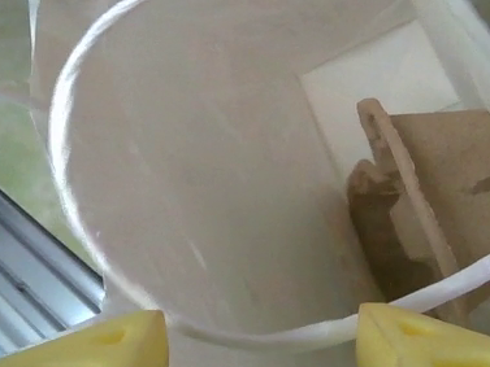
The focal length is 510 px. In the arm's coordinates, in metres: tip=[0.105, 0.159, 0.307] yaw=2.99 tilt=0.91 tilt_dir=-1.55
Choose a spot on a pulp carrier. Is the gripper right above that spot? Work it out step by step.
Pulp carrier: pixel (443, 197)
Going straight down, the gripper lands at: (359, 366)
Error right in the picture ≈ 0.049 m
Error up in the picture ≈ 0.051 m
Picture right, in the arm's axes = (cos(yaw), sin(yaw)) = (cos(2.99), sin(2.99)) = (-0.989, 0.151)
Picture up, in the arm's axes = (-sin(yaw), cos(yaw)) = (-0.151, -0.989)
Move = error right × picture right + error up × picture up = 0.049 × (-0.989, 0.151) + 0.051 × (-0.151, -0.989) = (-0.056, -0.043) m
Goal = tip + move = (0.105, 0.159) + (-0.056, -0.043) = (0.049, 0.116) m
Distance to move = √((-0.056)² + (-0.043)²) = 0.071 m
Lined up (within 0.02 m)? 0.071 ≥ 0.02, so no
